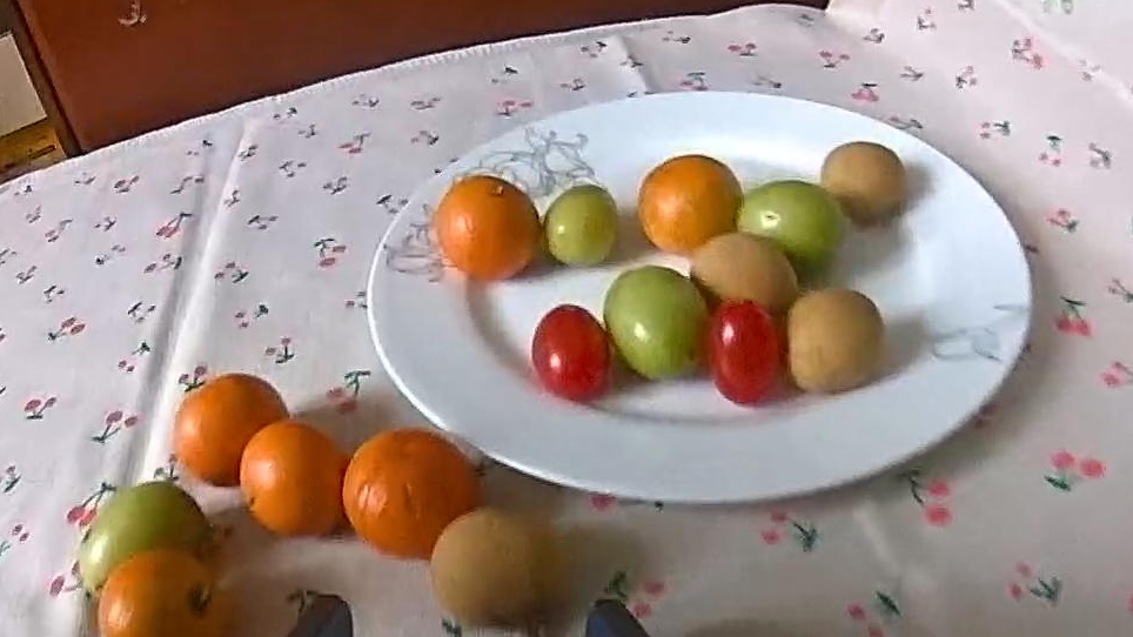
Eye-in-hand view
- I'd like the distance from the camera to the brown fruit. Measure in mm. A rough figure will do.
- The camera is 185 mm from the brown fruit.
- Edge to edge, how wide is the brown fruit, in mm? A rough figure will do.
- It measures about 32 mm.
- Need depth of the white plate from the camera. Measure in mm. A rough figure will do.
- I'd say 191 mm.
